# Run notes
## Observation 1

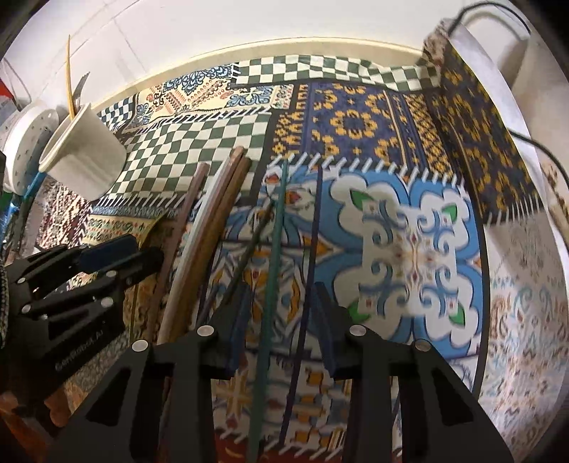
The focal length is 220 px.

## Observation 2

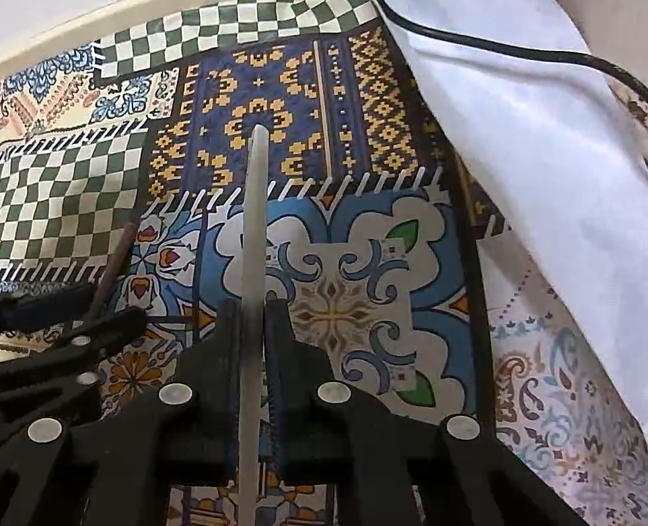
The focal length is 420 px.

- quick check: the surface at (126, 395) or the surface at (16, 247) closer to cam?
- The surface at (126, 395), by the look of it.
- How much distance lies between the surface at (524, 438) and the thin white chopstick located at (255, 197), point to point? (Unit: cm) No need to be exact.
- Looks like 16 cm.
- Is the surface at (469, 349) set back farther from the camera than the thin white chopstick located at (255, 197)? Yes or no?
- Yes.
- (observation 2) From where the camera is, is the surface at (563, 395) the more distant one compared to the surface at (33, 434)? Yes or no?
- Yes.
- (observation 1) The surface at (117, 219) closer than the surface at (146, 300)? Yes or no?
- No.
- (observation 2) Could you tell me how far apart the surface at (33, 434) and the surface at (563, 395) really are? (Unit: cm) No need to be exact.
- Looks like 19 cm.
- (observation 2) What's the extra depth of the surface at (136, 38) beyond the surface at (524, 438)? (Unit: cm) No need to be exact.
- It's 11 cm deeper.
